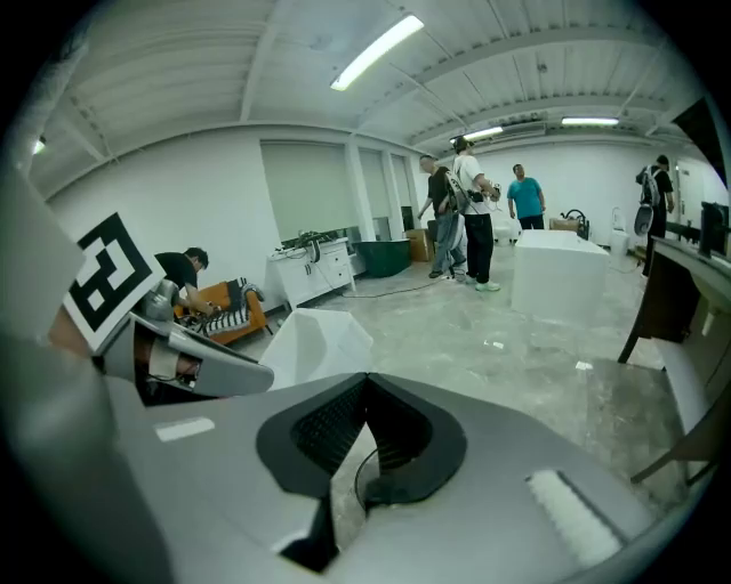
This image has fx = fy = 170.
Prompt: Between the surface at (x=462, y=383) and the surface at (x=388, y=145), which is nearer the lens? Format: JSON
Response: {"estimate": "surface at (x=462, y=383)"}

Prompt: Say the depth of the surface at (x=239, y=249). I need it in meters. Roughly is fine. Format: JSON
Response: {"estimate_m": 1.8}

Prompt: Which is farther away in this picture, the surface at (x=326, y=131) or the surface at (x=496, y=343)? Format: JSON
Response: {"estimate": "surface at (x=326, y=131)"}

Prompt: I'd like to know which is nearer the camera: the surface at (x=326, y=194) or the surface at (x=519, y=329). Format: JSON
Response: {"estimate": "surface at (x=519, y=329)"}

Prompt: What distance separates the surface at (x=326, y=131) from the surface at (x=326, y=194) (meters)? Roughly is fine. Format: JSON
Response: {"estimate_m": 1.1}

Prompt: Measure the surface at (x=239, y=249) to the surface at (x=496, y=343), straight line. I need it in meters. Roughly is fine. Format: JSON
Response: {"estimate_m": 2.7}

